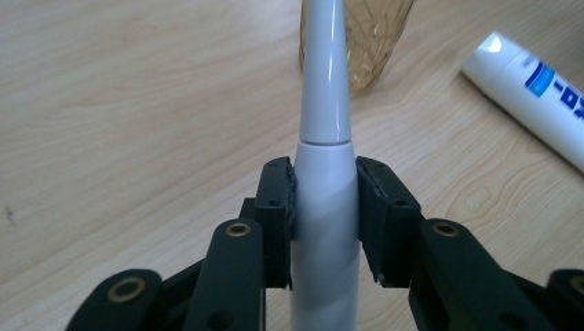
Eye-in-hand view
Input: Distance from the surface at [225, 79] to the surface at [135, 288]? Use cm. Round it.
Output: approximately 22 cm
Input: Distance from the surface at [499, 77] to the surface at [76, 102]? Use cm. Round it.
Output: approximately 33 cm
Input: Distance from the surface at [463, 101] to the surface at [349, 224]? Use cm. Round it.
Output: approximately 21 cm
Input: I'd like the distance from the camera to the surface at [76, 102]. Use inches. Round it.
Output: approximately 9 in
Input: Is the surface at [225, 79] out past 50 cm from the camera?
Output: no
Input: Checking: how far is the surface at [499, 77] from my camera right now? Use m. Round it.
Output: approximately 0.23 m
